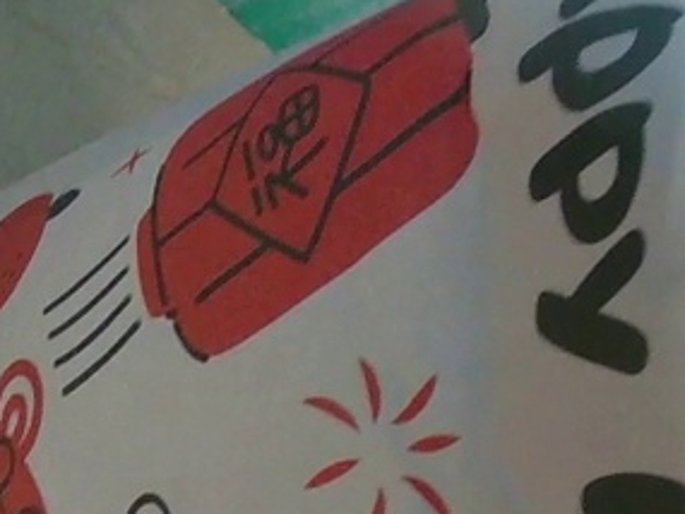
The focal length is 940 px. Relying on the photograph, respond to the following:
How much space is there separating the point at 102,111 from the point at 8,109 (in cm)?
3.9

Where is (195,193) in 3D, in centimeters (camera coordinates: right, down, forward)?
(-2.1, -0.9, 14.1)

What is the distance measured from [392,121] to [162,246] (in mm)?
44

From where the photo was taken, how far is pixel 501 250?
0.102 metres

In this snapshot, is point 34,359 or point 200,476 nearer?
point 200,476

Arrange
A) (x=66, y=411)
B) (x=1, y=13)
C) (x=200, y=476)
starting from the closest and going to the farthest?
1. (x=200, y=476)
2. (x=66, y=411)
3. (x=1, y=13)

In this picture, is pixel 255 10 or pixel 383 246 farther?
pixel 255 10

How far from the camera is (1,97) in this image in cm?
32.4

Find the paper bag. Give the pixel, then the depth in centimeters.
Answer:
[402, 507], 10.3 centimeters

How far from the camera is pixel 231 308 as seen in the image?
12.9cm

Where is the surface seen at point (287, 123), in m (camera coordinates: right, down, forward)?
(-0.007, -0.018, 0.132)

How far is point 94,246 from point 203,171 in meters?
0.027

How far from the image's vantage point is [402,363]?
0.108 meters

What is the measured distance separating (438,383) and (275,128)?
48mm

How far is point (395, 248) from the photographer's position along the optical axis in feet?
0.371

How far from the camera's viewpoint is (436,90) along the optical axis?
0.115 meters

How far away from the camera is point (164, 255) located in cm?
14.2

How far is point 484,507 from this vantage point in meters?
0.095
